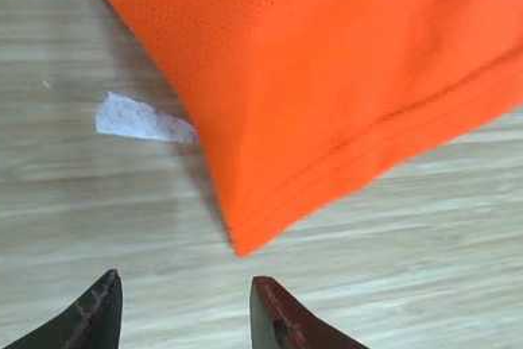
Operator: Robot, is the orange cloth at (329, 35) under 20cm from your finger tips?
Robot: Yep.
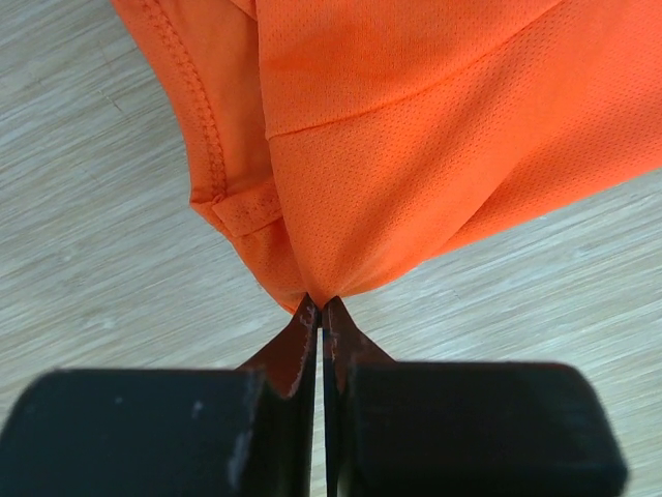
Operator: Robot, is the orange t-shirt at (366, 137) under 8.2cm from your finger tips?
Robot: Yep.
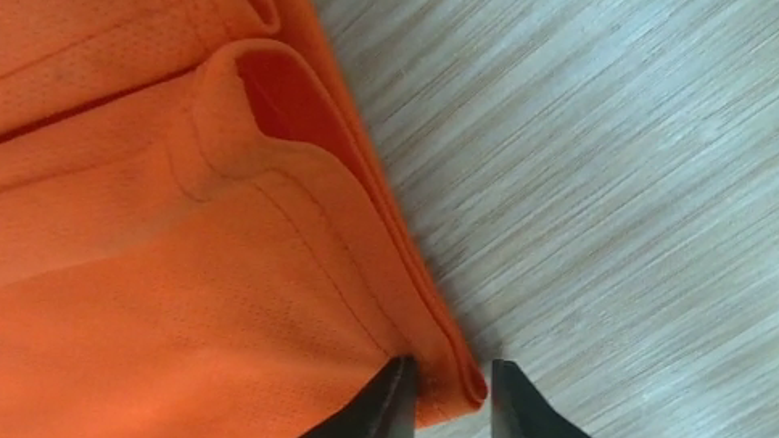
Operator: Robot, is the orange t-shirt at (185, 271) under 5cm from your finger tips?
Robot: Nope.
